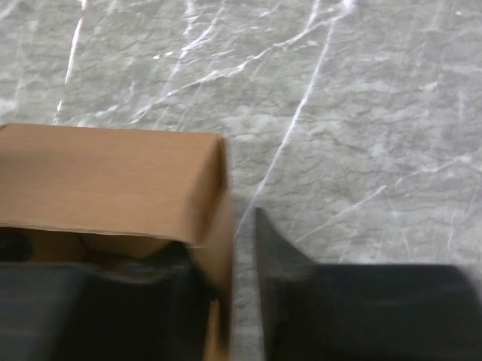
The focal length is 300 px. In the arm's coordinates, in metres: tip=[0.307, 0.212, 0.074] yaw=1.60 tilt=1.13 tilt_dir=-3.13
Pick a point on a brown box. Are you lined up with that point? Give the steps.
Brown box: at (136, 191)
Spot straight below the gripper: (238, 227)
Offset right in the image ≈ -0.033 m
Offset up in the image ≈ 0.002 m
Image right, in the arm's axes = (cos(yaw), sin(yaw)) = (cos(1.60), sin(1.60)) = (-0.029, 1.000)
Image up, in the arm's axes = (-sin(yaw), cos(yaw)) = (-1.000, -0.029)
Move = offset right × image right + offset up × image up = -0.033 × (-0.029, 1.000) + 0.002 × (-1.000, -0.029) = (-0.001, -0.033) m
New position = tip + move = (0.307, 0.212) + (-0.001, -0.033) = (0.306, 0.179) m
Distance to move = √((-0.001)² + (-0.033)²) = 0.033 m
Lined up (within 0.02 m)? 0.033 ≥ 0.02, so no
